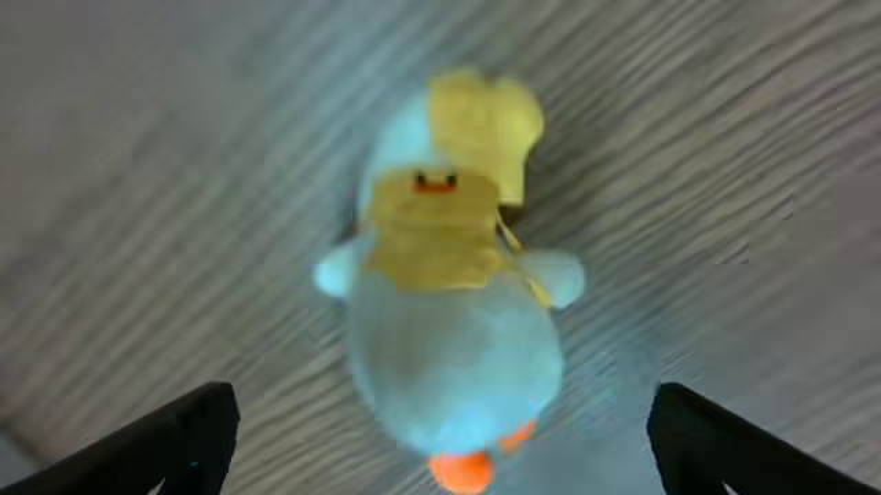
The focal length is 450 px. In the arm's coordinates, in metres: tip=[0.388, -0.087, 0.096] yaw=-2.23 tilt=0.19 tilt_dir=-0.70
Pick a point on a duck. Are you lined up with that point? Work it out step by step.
Duck: pixel (448, 294)
Going straight down, the gripper lands at: (435, 335)
Gap right in the picture: about 0.003 m
Gap up in the picture: about 0.010 m
Picture right, in the arm's axes = (cos(yaw), sin(yaw)) = (cos(-2.23), sin(-2.23)) = (-0.612, -0.790)
Picture up, in the arm's axes = (-sin(yaw), cos(yaw)) = (0.790, -0.612)
Move = gap right * picture right + gap up * picture up = 0.003 * (-0.612, -0.790) + 0.010 * (0.790, -0.612) = (0.006, -0.008) m
Goal = tip + move = (0.388, -0.087) + (0.006, -0.008) = (0.394, -0.095) m
Length of the move = sqrt(0.006^2 + (-0.008)^2) = 0.010 m
Lined up (within 0.02 m)? 0.010 < 0.02, so yes
